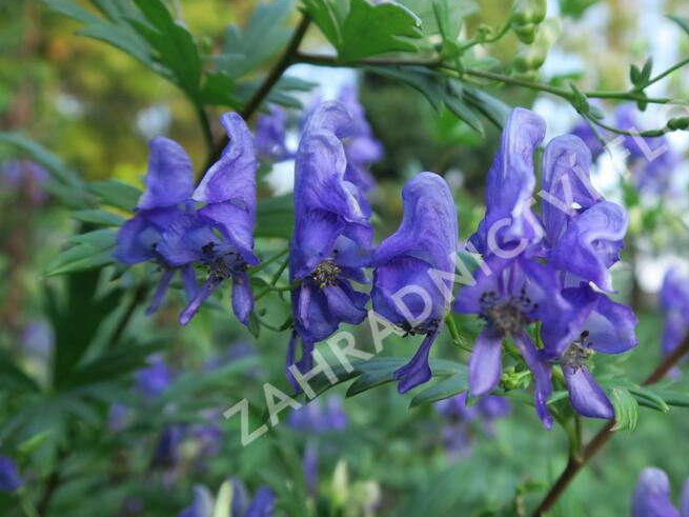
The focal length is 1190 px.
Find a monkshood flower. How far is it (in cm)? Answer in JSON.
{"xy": [580, 269], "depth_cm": 15.5}
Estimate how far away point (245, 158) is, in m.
0.17
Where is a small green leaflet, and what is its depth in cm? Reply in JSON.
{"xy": [358, 22], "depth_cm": 18.5}
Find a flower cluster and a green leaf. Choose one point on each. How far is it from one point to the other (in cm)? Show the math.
Flower cluster: pixel (546, 270), depth ≈ 15.4 cm
Green leaf: pixel (163, 33), depth ≈ 19.7 cm
Gap across the image ≈ 7.2 cm
Depth gap = 19.7 - 15.4 = 4.3 cm
Straight-line distance = √(gap across the image² + depth gap²) = √(7.2² + 4.3²) = 8.4 cm
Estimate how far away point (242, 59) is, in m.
0.22
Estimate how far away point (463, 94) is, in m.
0.20
